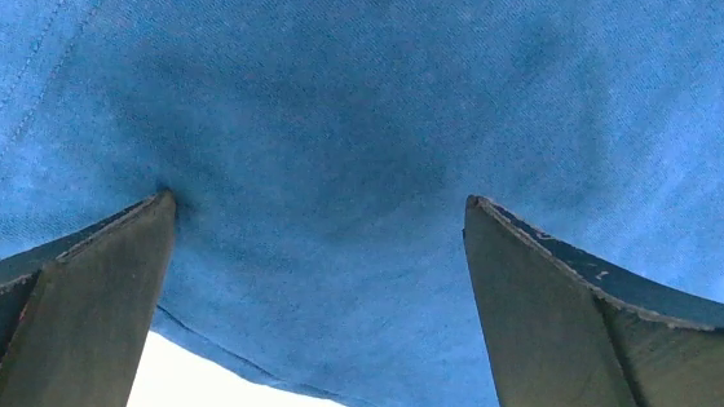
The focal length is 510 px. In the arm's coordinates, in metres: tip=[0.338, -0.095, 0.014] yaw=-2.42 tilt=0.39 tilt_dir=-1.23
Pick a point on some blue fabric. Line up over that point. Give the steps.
Blue fabric: pixel (336, 34)
Going straight down, the gripper lands at: (314, 193)
Error right in the picture ≈ 0.007 m
Error up in the picture ≈ 0.050 m
Picture right, in the arm's axes = (cos(yaw), sin(yaw)) = (cos(-2.42), sin(-2.42)) = (-0.751, -0.661)
Picture up, in the arm's axes = (-sin(yaw), cos(yaw)) = (0.661, -0.751)
Move = error right · picture right + error up · picture up = 0.007 · (-0.751, -0.661) + 0.050 · (0.661, -0.751) = (0.028, -0.042) m
Target = tip + move = (0.338, -0.095) + (0.028, -0.042) = (0.366, -0.137) m
Length of the move = √(0.028² + (-0.042)²) = 0.050 m
Lined up before the move (within 0.02 m)? 0.050 ≥ 0.02, so no
